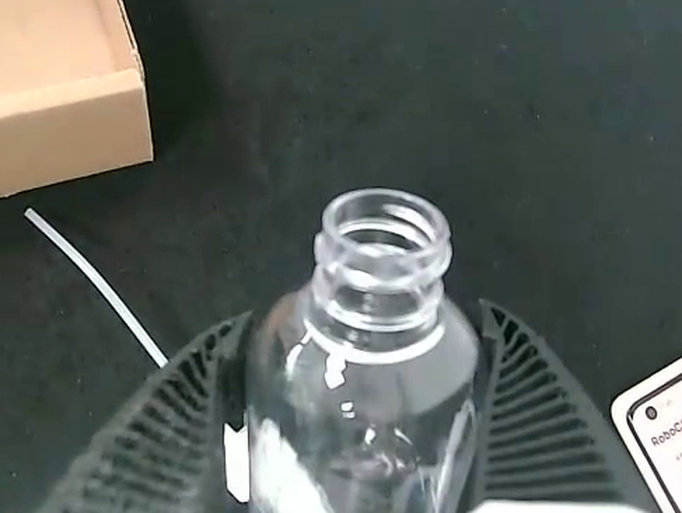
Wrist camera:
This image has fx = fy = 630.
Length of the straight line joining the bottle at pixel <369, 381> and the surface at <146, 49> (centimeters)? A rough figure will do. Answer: 19 centimetres
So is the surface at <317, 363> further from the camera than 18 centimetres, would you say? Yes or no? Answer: no
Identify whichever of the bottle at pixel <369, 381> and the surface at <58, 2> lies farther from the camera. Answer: the surface at <58, 2>
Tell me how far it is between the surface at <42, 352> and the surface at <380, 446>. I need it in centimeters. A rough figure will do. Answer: 15 centimetres
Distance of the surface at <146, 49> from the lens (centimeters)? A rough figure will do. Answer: 25 centimetres
